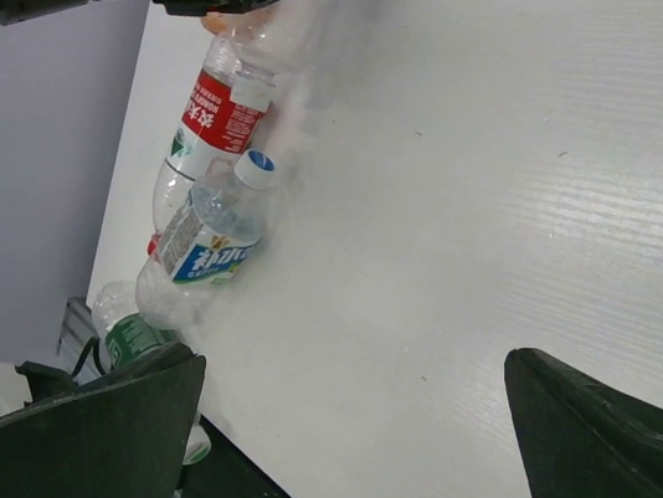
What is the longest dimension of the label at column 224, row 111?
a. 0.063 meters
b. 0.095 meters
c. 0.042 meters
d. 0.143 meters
b. 0.095 meters
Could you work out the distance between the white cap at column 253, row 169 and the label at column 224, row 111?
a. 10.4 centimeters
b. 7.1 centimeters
b. 7.1 centimeters
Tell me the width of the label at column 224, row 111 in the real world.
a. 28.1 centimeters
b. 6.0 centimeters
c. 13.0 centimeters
b. 6.0 centimeters
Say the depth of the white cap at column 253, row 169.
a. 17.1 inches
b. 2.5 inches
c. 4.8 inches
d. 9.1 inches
a. 17.1 inches
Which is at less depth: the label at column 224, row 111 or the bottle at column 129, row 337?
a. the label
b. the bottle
a. the label
